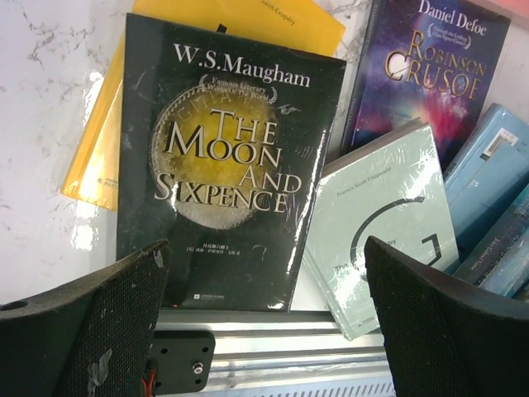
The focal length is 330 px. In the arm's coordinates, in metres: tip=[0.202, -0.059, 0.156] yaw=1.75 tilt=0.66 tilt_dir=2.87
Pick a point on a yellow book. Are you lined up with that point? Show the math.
Yellow book: at (294, 24)
Going straight down, the gripper lands at: (221, 186)
Offset right in the picture ≈ 0.067 m
Offset up in the picture ≈ 0.120 m
Picture right, in the arm's axes = (cos(yaw), sin(yaw)) = (cos(1.75), sin(1.75)) = (-0.178, 0.984)
Picture up, in the arm's axes = (-sin(yaw), cos(yaw)) = (-0.984, -0.178)
Move = offset right * picture right + offset up * picture up = 0.067 * (-0.178, 0.984) + 0.120 * (-0.984, -0.178) = (-0.130, 0.045) m
Target = tip + move = (0.202, -0.059) + (-0.130, 0.045) = (0.072, -0.014) m
Length of the move = sqrt((-0.130)^2 + 0.045^2) = 0.138 m
Lined up (within 0.02 m)? 0.138 >= 0.02, so no
